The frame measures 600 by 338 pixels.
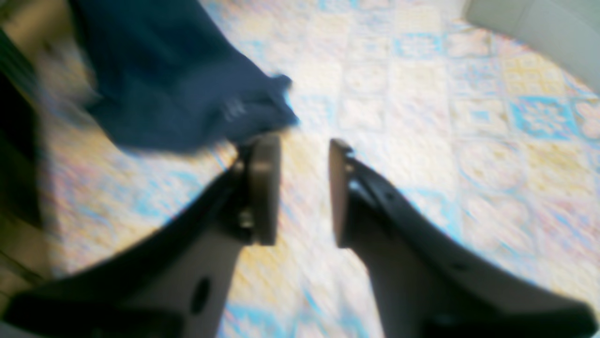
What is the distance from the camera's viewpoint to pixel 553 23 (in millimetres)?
403

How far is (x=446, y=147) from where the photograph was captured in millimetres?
382

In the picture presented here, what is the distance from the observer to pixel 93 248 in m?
0.363

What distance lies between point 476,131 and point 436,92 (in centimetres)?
9.5

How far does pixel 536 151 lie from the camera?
35.9 centimetres

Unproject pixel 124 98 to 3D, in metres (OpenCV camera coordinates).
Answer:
(-0.323, -0.130, 0.471)

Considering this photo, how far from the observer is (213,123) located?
0.430 meters

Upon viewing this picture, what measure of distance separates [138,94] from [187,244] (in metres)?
0.509

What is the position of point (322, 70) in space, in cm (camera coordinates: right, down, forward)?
(4.3, -19.7, 50.9)

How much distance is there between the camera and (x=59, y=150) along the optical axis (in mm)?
476

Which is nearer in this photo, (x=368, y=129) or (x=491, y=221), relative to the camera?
(x=491, y=221)

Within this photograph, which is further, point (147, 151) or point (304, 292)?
point (147, 151)

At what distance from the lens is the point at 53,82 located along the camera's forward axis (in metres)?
0.577

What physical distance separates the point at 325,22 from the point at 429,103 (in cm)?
32.4

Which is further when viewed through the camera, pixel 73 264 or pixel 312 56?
pixel 312 56

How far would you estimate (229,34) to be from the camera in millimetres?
608

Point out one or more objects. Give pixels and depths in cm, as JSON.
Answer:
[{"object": "t-shirt", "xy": [178, 84], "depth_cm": 46.0}]

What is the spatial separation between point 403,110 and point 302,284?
0.316 metres
